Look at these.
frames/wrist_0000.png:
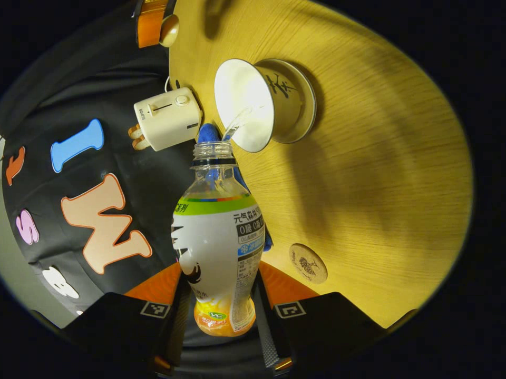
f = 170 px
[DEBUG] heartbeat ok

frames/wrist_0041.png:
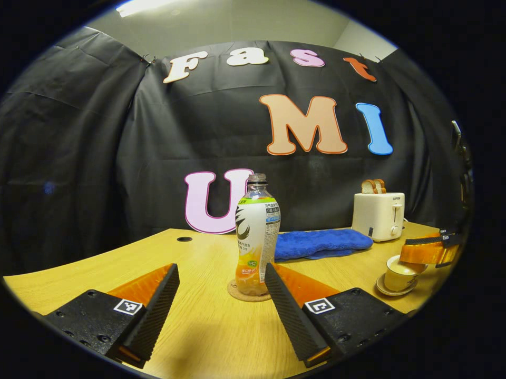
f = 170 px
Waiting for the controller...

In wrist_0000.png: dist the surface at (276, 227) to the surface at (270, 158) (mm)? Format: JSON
{"answer_mm": 186}
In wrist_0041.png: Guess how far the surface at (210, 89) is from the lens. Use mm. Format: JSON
{"answer_mm": 727}
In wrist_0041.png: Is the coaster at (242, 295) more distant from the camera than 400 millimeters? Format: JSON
{"answer": false}
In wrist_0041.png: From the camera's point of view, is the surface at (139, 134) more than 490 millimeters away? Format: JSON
{"answer": true}
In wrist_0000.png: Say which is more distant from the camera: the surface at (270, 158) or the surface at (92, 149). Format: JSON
{"answer": "surface at (92, 149)"}
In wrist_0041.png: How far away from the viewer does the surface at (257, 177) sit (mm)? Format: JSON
{"answer_mm": 236}
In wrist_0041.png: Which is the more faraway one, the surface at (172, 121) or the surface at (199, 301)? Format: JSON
{"answer": "surface at (172, 121)"}
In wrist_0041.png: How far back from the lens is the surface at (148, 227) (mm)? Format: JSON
{"answer_mm": 676}
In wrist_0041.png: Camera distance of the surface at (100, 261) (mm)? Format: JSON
{"answer_mm": 251}
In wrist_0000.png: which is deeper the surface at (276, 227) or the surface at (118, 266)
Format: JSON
{"answer": "surface at (118, 266)"}
